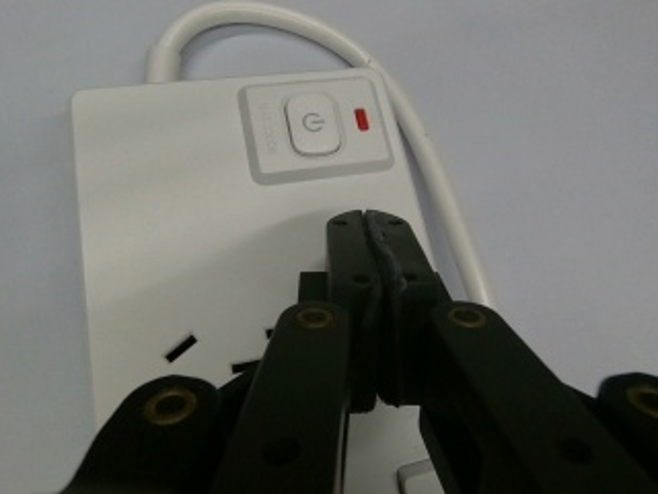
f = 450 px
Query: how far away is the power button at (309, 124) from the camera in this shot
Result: 0.118 metres
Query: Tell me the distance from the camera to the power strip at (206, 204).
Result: 0.111 metres
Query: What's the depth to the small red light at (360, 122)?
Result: 0.122 metres
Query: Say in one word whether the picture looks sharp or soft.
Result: Soft
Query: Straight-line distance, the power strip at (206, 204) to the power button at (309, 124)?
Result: 0.034 metres
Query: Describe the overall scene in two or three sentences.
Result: A white power strip with slotted outlets, a power switch and a red indicator lies on a plain, pale surface. Its white cord curves out from the top and runs down behind the right side. A black robotic gripper reaches in from the bottom of the view, over the strip.
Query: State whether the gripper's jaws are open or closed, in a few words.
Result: Closed, tips together
